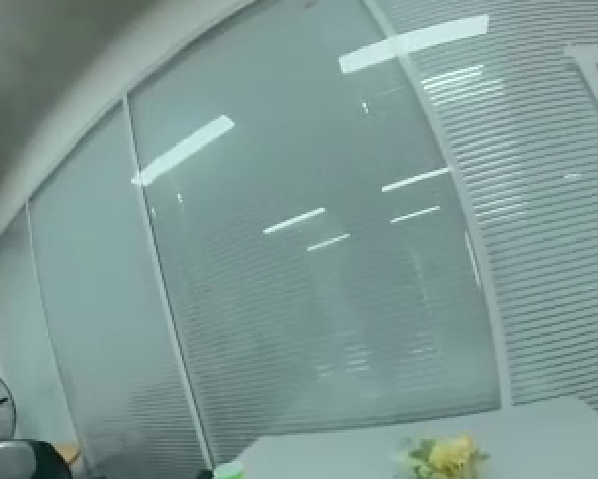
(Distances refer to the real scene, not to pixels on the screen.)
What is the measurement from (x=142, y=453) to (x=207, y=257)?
1024 mm

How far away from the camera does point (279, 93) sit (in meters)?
1.08

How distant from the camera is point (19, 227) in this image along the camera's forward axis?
1.67m

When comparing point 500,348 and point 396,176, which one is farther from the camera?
point 396,176

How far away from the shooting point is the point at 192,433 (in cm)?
100.3

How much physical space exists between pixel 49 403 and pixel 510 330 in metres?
2.47

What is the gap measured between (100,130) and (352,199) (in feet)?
4.34

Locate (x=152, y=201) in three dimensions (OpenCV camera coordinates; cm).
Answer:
(-59.5, -18.4, 121.9)

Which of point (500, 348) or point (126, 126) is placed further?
point (126, 126)

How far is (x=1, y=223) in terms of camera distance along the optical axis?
5.779ft

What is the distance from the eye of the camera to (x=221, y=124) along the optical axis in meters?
1.15

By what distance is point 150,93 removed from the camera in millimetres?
1317

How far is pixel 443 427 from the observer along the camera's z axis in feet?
2.21

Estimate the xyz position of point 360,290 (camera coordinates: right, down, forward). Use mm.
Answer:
(181, 141, 889)

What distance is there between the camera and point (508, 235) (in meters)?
0.78

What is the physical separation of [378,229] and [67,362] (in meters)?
1.75

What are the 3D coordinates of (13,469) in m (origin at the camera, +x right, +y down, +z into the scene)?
(-0.156, 0.113, 0.089)

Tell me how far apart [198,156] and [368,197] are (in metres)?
0.65

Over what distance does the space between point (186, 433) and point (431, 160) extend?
130.7 centimetres

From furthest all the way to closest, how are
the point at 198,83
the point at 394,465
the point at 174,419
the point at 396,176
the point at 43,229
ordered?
the point at 43,229, the point at 198,83, the point at 174,419, the point at 396,176, the point at 394,465

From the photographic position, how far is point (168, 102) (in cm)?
126.5

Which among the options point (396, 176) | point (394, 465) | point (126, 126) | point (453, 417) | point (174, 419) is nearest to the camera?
point (394, 465)
